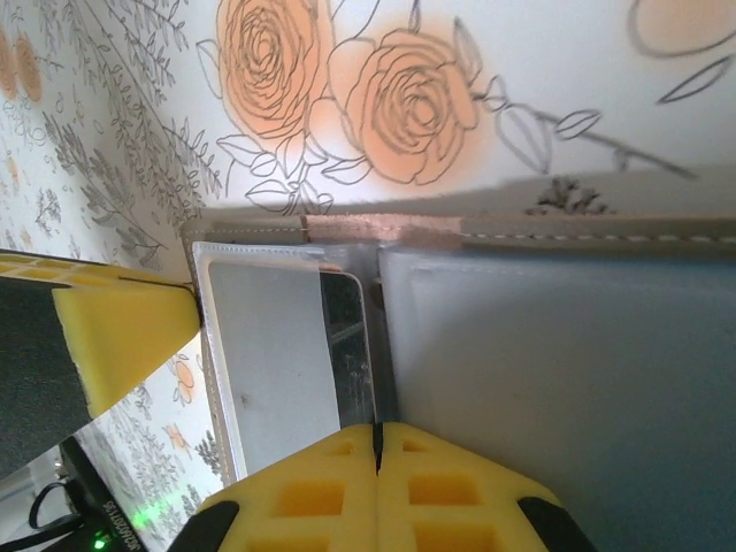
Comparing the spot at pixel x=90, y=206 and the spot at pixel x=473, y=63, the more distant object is the spot at pixel x=90, y=206.
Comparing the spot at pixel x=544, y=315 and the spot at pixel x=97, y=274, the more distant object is the spot at pixel x=97, y=274.
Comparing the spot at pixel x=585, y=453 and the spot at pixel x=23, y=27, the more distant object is the spot at pixel x=23, y=27.
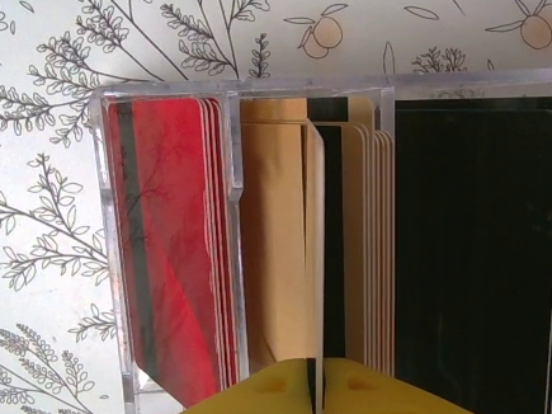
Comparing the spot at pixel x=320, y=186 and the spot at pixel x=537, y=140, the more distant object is the spot at pixel x=320, y=186.
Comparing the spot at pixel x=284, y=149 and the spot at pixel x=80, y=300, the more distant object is the spot at pixel x=80, y=300.
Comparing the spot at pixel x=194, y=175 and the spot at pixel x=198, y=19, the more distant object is the spot at pixel x=198, y=19.
